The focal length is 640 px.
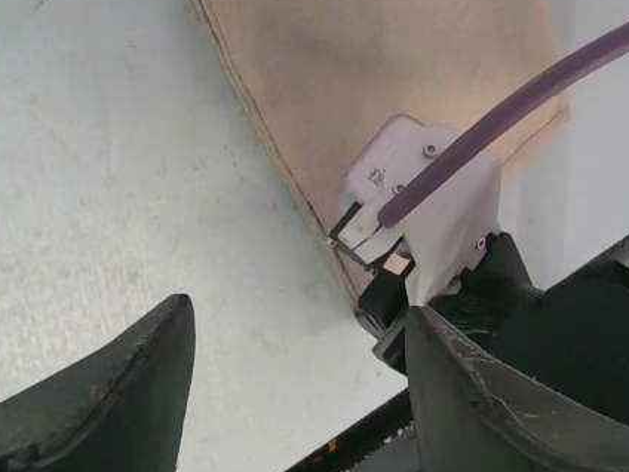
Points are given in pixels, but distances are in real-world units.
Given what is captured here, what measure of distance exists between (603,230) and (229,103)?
506mm

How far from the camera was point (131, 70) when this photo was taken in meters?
0.252

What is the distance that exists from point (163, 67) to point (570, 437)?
231 mm

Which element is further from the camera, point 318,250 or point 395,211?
point 318,250

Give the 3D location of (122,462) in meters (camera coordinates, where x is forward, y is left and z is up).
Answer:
(0.089, 0.027, -0.032)

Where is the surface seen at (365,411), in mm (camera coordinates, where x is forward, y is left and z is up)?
(418, -33, -115)

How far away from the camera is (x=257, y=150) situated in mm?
308

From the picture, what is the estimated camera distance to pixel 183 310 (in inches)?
5.45

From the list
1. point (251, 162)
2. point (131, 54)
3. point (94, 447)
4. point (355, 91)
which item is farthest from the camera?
point (355, 91)

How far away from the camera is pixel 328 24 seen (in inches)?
12.79

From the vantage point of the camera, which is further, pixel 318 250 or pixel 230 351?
pixel 318 250

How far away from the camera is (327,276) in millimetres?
364

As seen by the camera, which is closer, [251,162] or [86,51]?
[86,51]

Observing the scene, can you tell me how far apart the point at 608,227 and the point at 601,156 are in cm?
9.1

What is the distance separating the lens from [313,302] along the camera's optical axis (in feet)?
1.179

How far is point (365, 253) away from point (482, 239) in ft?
0.208

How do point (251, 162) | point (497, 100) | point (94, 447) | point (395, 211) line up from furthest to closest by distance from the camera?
point (497, 100)
point (251, 162)
point (395, 211)
point (94, 447)

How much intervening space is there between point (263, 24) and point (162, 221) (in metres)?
0.103

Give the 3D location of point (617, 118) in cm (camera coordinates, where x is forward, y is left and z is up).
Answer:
(62.8, -29.8, 11.6)

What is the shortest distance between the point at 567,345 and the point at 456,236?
0.082 meters

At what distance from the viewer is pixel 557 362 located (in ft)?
0.597

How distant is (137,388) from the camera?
97 mm

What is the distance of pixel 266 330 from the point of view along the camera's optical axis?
33.6 centimetres
